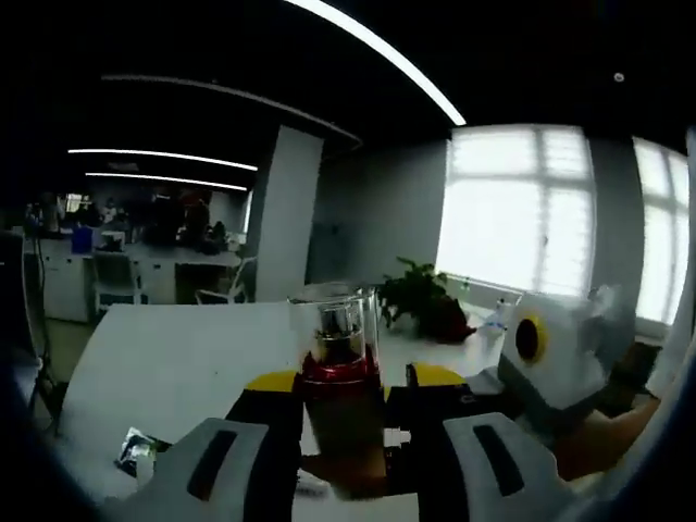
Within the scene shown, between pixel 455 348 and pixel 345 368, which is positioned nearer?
pixel 345 368

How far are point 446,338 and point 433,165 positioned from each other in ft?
7.403

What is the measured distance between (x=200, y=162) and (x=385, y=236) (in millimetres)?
4181

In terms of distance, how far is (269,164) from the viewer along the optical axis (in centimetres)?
269.4

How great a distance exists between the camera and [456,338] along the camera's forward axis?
97.0 centimetres

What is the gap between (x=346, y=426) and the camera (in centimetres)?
8.9

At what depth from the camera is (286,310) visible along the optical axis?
1.143 m

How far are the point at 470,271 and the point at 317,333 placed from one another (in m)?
2.518

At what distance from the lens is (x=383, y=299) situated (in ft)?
3.669

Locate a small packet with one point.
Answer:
[139, 452]

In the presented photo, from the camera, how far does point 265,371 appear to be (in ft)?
1.908

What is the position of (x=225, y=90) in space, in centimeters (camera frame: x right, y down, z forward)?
(-145.8, -195.3, 179.8)

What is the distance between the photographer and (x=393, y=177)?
2969 millimetres

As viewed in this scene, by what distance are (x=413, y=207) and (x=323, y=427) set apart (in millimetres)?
2857

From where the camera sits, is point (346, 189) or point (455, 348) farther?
point (346, 189)

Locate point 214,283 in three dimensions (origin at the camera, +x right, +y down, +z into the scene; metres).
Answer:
(-1.613, 0.262, 2.347)

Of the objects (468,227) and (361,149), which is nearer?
(468,227)

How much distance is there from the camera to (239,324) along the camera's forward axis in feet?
2.789
